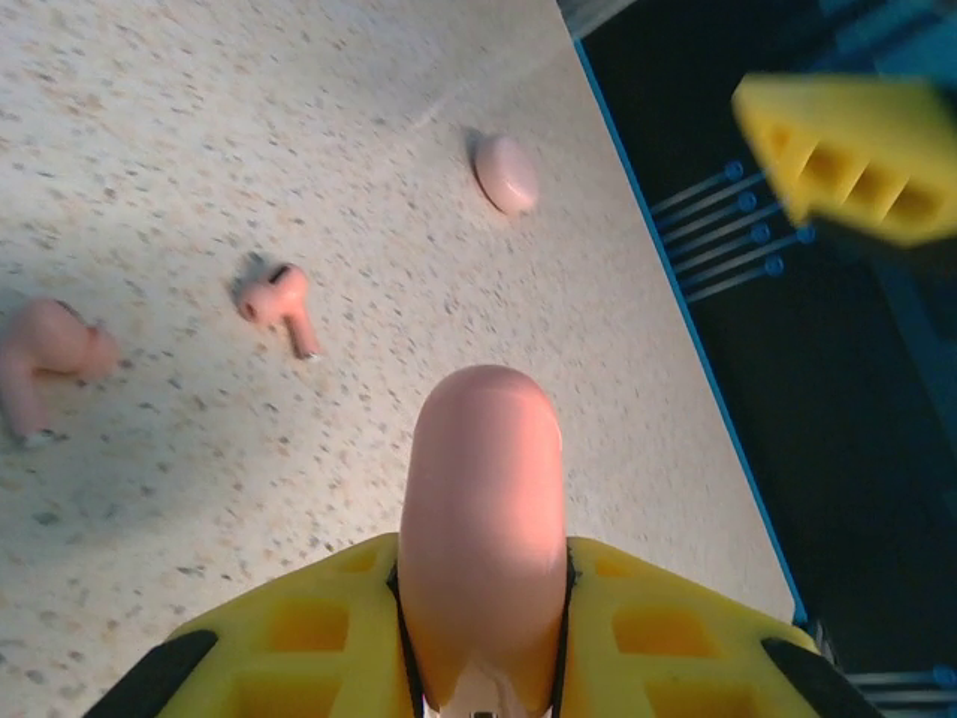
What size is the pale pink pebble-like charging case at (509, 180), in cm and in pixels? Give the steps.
True size ≈ 4.8 cm
Opposite edges: (487, 136), (525, 211)
Apparent size = √((525 − 487)² + (211 − 136)²) = 84 px
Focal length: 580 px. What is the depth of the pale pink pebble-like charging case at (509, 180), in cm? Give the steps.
Depth = focal length × true size ÷ apparent size = 580 × 4.8 ÷ 84 = 33.1 cm
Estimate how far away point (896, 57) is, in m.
0.532
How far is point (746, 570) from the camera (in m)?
0.477
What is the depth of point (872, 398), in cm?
56.4
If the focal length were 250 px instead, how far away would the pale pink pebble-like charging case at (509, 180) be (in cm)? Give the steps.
Depth = focal length × true size ÷ apparent size = 250 × 4.8 ÷ 84 = 14.3 cm
